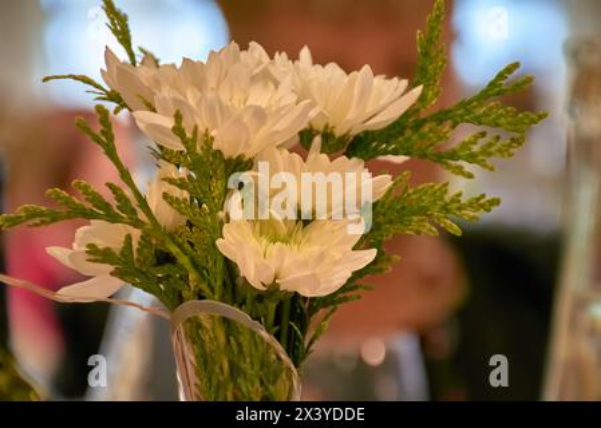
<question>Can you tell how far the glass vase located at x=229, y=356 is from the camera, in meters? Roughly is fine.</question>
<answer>The depth is 0.44 meters.</answer>
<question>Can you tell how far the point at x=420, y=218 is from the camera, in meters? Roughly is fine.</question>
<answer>The depth is 0.44 meters.</answer>
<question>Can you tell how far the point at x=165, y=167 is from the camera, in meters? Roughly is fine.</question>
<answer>The depth is 0.45 meters.</answer>
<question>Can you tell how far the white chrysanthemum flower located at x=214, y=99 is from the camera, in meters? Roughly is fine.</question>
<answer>The depth is 0.42 meters.</answer>
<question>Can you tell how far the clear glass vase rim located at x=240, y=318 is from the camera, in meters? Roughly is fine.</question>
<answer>The depth is 0.44 meters.</answer>
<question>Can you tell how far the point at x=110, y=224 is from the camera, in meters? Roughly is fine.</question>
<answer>The depth is 0.44 meters.</answer>
